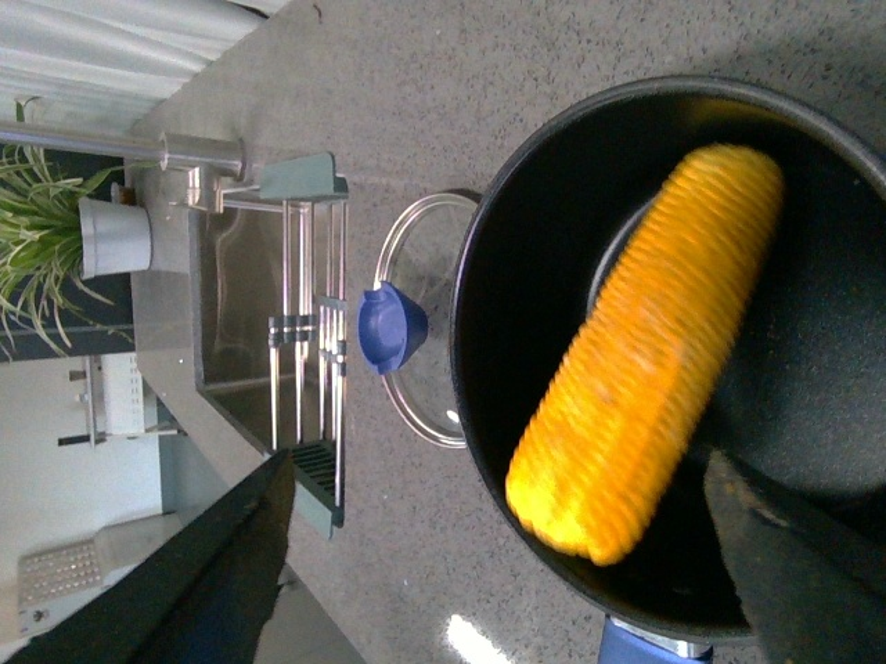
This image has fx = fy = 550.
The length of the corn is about 14.8 centimeters.
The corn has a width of 4.6 centimeters.
